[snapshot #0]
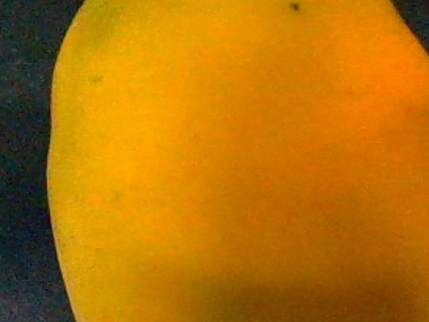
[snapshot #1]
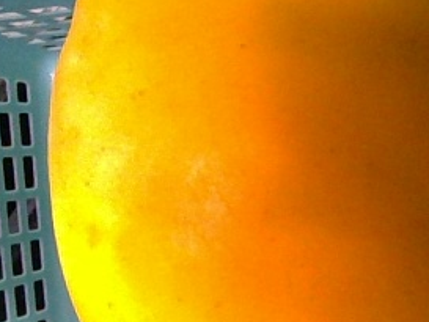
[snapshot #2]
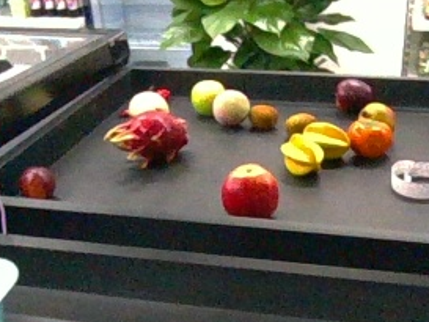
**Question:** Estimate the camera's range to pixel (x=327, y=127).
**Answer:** ~120.6 centimeters

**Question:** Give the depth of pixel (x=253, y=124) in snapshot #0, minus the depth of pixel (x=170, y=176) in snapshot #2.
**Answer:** -110.3 centimeters

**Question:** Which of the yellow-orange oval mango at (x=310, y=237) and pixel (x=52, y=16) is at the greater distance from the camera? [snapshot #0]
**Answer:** pixel (x=52, y=16)

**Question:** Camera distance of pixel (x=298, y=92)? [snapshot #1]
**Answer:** ~6.3 centimeters

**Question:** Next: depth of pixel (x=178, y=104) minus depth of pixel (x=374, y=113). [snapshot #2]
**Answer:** ~27.6 centimeters

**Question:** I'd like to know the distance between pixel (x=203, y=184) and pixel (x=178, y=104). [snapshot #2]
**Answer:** ~44.8 centimeters

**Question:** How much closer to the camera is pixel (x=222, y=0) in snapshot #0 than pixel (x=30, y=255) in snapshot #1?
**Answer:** 31.8 centimeters

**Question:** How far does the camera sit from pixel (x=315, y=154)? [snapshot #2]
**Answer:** ~112.6 centimeters

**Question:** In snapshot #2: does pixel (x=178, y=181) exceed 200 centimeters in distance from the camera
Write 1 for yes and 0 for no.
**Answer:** 0

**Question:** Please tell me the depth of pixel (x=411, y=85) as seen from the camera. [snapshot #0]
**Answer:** ~7.6 centimeters

